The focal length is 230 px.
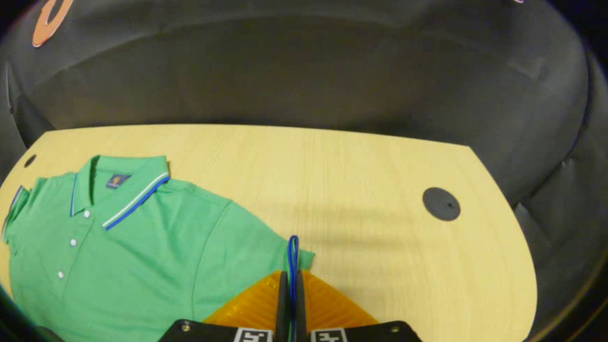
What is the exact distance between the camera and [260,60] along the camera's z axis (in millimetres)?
262

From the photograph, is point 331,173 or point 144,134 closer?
point 331,173

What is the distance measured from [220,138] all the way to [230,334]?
0.295 meters

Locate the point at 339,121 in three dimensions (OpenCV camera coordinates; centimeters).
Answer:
(5.6, -8.7, 33.6)

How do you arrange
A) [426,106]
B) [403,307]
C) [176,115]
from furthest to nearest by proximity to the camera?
[176,115] > [426,106] > [403,307]

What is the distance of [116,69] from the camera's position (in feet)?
0.818

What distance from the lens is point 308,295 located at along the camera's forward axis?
10.3 centimetres

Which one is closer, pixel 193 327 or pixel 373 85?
pixel 193 327

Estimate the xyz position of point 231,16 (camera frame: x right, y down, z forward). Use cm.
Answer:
(-8.8, -22.7, 21.1)

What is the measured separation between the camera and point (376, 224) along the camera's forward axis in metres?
0.203

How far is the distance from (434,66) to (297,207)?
285 millimetres

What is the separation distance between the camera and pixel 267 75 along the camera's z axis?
280mm

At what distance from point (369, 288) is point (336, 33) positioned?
1.024 ft

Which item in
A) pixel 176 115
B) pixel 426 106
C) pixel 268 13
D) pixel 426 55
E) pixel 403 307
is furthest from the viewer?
pixel 176 115

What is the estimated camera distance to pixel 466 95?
0.265 m

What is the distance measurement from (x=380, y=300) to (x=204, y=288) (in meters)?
0.141

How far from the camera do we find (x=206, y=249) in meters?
0.170

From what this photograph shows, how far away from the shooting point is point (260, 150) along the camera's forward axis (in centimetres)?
28.9

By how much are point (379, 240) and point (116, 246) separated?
0.260m

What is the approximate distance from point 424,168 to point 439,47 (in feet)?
0.648

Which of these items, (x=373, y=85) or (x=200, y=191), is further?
(x=373, y=85)

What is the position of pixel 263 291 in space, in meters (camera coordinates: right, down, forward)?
(-0.021, 0.075, 0.104)

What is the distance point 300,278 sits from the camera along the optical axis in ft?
0.400
